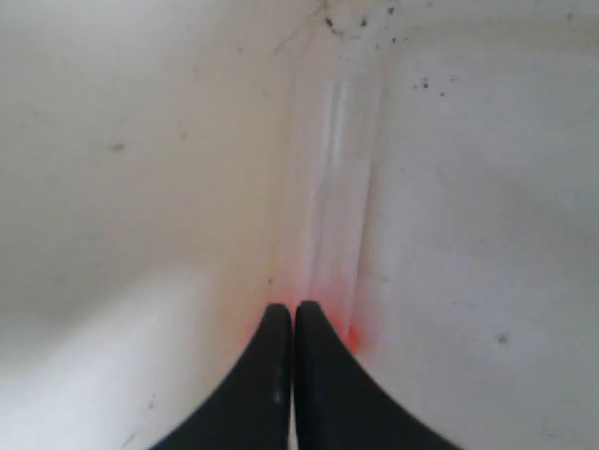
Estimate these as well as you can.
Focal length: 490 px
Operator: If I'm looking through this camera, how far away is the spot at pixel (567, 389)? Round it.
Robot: Roughly 15 cm
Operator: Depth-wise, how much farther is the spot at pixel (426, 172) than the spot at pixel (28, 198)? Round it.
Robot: Roughly 6 cm
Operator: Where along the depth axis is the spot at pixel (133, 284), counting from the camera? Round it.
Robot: Roughly 13 cm
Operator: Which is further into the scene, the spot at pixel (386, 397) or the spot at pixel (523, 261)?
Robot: The spot at pixel (523, 261)
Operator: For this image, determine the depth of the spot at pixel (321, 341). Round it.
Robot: Roughly 10 cm
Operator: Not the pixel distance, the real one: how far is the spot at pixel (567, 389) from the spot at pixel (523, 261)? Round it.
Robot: Roughly 4 cm
